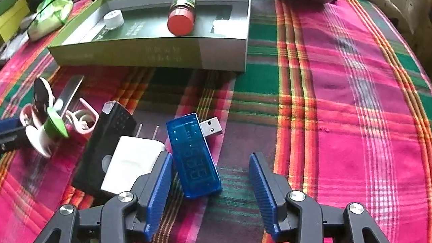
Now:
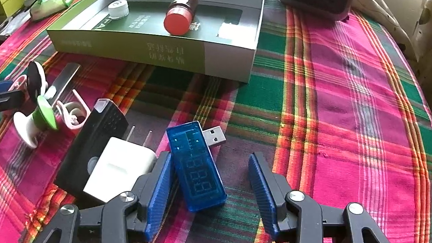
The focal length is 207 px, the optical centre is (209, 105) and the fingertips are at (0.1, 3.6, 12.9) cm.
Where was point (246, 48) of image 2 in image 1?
[237, 38]
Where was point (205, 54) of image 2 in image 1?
[200, 50]
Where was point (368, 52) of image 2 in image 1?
[360, 29]
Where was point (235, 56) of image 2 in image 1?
[228, 48]
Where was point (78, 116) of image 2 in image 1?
[88, 122]
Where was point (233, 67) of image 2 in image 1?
[228, 59]
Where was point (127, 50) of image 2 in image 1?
[127, 56]
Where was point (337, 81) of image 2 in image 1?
[331, 59]
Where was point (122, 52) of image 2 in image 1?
[123, 59]
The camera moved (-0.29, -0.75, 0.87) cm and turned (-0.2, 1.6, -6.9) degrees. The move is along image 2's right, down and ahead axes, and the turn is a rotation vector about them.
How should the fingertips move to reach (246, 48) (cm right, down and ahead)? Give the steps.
Match in image 1: (237, 38)
Lens distortion: small
Without the rotation = (237, 38) rotated by (0.2, -1.6, 6.9) degrees = (239, 41)
Shift in x = 239 - 246 = -7 px, too small to triangulate
Depth by eye ≈ 14.2 cm
Right of the camera = (x - centre x) * depth / focal length = (246 - 209) * 14.2 / 207 = 2.5 cm
Down from the camera = (y - centre y) * depth / focal length = (48 - 105) * 14.2 / 207 = -3.9 cm
Offset = (right, down, depth) - fingertips = (2.5, -3.9, 14.2) - (0.1, 3.6, 12.9) = (2.4, -7.5, 1.3) cm
Between the fingers? no
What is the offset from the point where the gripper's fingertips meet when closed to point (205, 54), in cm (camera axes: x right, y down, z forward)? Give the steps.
Match in image 1: (200, 50)
Lens distortion: small
Without the rotation = (200, 50) rotated by (0.2, -1.6, 6.9) degrees = (201, 48)
Shift in y = 48 - 54 = -6 px, too small to triangulate
Depth by eye ≈ 15.6 cm
Right of the camera = (x - centre x) * depth / focal length = (205 - 209) * 15.6 / 207 = -0.3 cm
Down from the camera = (y - centre y) * depth / focal length = (54 - 105) * 15.6 / 207 = -3.8 cm
Offset = (right, down, depth) - fingertips = (-0.3, -3.8, 15.6) - (0.1, 3.6, 12.9) = (-0.4, -7.4, 2.7) cm
Between the fingers? no
